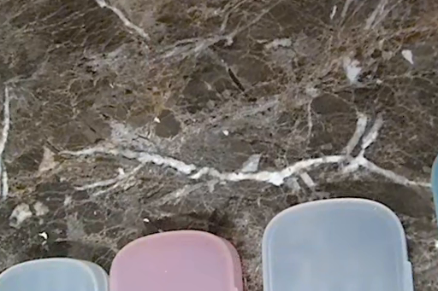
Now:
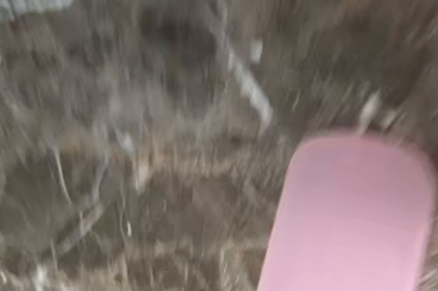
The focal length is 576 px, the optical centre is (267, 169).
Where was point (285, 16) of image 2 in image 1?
out of view
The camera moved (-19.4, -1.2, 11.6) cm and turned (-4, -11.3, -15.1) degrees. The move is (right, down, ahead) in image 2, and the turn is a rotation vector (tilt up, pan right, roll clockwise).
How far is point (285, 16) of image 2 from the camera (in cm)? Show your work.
Same point in image 1: out of view, so can't triangulate
Depth ≈ 33.4 cm
